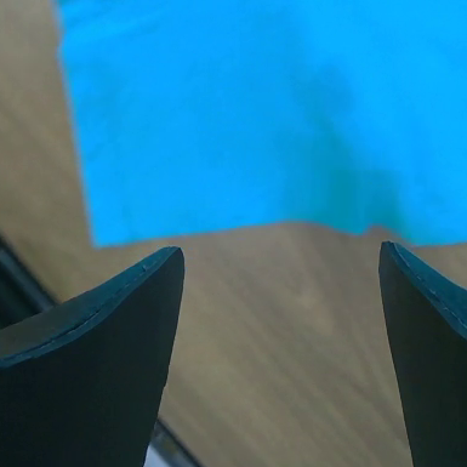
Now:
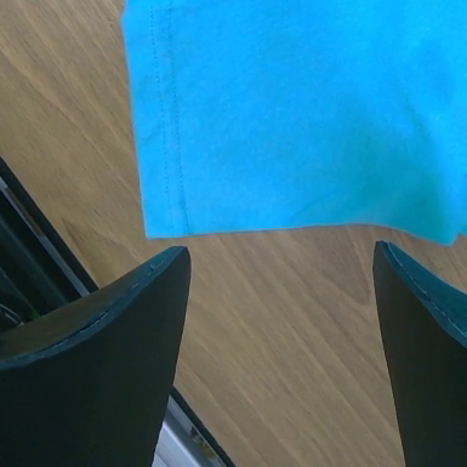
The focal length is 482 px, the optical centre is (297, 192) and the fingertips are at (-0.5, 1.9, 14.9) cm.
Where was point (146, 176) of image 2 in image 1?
[91, 190]
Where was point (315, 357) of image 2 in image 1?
[260, 347]
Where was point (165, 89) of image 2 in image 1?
[102, 111]
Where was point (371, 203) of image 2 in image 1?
[297, 202]
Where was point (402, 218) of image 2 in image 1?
[327, 214]
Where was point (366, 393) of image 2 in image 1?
[310, 378]
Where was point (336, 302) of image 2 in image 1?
[275, 295]
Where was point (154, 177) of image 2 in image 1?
[99, 191]
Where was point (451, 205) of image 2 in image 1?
[368, 200]
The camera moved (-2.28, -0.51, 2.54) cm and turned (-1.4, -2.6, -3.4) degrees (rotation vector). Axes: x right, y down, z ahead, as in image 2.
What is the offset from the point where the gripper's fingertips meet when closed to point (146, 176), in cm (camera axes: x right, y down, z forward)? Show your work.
Match in image 1: (91, 190)
Lens distortion: small
With the camera's turn undone = (91, 190) rotated by (1.4, 2.6, 3.4) degrees = (117, 167)
Disparity in x = 117 - 146 = -29 px
Pixels from centre = 117 - 297 = -180 px
Depth = (focal length * move right - pixels from centre * move ahead) / disparity = (482 * (-2.28) - (-180) * 2.54) / (-29) = (-1098.96 - (-457.2)) / (-29) = -641.76 / (-29) = 22.1 cm
Right of the camera = (x - centre x) * depth / focal length = (146 - 297) * 22.1 / 482 = -6.9 cm
Down from the camera = (y - centre y) * depth / focal length = (176 - 192) * 22.1 / 482 = -0.7 cm
From the fingertips = (right, down, depth) - fingertips = (-6.9, -0.7, 22.1) - (-0.5, 1.9, 14.9) = (-6.4, -2.6, 7.2) cm
Between the fingers? no
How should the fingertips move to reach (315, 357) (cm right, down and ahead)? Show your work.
Match in image 1: (260, 347)
Lens distortion: small
With the camera's turn undone = (260, 347) rotated by (1.4, 2.6, 3.4) degrees = (273, 332)
Disparity in x = 273 - 315 = -42 px
Pixels from centre = 273 - 297 = -24 px
Depth = (focal length * move right - pixels from centre * move ahead) / disparity = (482 * (-2.28) - (-24) * 2.54) / (-42) = (-1098.96 - (-60.96)) / (-42) = -1038 / (-42) = 24.7 cm
Right of the camera = (x - centre x) * depth / focal length = (315 - 297) * 24.7 / 482 = 0.9 cm
Down from the camera = (y - centre y) * depth / focal length = (357 - 192) * 24.7 / 482 = 8.5 cm
From the fingertips = (right, down, depth) - fingertips = (0.9, 8.5, 24.7) - (-0.5, 1.9, 14.9) = (1.4, 6.6, 9.8) cm
Between the fingers? no
